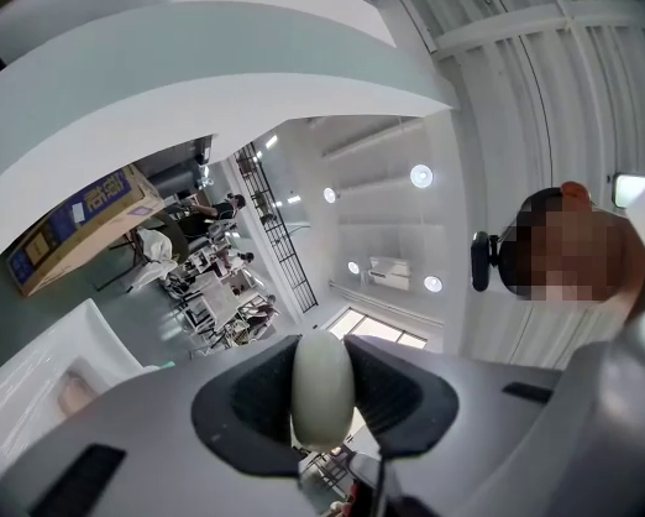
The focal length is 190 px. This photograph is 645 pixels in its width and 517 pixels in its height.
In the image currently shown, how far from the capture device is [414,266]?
5.607m

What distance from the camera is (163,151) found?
583 millimetres

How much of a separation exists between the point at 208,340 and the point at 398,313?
539.9 cm

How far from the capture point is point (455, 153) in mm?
1046

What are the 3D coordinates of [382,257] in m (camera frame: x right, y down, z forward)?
(2.008, -0.011, 6.156)

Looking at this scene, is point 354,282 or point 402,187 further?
point 354,282

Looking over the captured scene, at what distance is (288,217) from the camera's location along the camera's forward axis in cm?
652.5

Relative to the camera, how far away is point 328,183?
21.640 ft

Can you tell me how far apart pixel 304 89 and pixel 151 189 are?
0.806 metres

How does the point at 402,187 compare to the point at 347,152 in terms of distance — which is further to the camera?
the point at 347,152

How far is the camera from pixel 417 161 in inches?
165.86

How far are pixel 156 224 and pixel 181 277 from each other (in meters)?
1.397

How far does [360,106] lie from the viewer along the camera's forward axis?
0.579 meters

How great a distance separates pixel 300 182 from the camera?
20.018 ft

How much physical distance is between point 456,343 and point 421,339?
154.49 inches

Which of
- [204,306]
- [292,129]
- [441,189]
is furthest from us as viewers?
[292,129]

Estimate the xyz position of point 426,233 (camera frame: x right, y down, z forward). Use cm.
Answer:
(290.3, -67.8, 483.0)

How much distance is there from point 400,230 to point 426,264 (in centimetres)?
127.3

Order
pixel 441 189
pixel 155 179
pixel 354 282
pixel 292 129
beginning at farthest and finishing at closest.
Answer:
pixel 354 282 → pixel 292 129 → pixel 441 189 → pixel 155 179

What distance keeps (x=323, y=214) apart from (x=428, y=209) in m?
3.683

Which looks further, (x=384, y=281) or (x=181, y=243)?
(x=384, y=281)

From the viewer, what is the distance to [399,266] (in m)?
5.559

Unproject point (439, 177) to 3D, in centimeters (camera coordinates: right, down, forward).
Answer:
(89.1, -60.2, 122.5)
